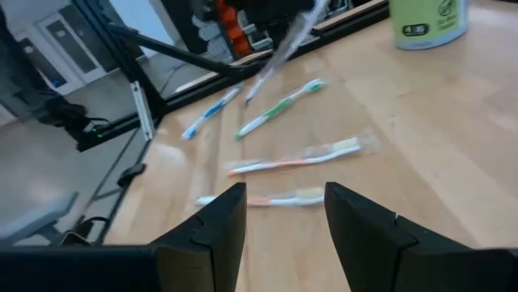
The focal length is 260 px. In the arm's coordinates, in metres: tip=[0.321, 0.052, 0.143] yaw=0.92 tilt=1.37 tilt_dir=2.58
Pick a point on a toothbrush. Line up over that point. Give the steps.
Toothbrush: at (316, 84)
Where the gripper would land: below the image
Error right in the image ≈ 0.043 m
Error up in the image ≈ 0.367 m
Image right, in the arm's axes = (cos(yaw), sin(yaw)) = (cos(0.92), sin(0.92)) = (0.606, 0.796)
Image up, in the arm's axes = (-sin(yaw), cos(yaw)) = (-0.796, 0.606)
Move = error right * image right + error up * image up = 0.043 * (0.606, 0.796) + 0.367 * (-0.796, 0.606) = (-0.266, 0.257) m
Goal = tip + move = (0.321, 0.052) + (-0.266, 0.257) = (0.055, 0.309) m
Distance to move = sqrt((-0.266)^2 + 0.257^2) = 0.370 m
Lined up already (within 0.02 m)? 0.370 >= 0.02, so no
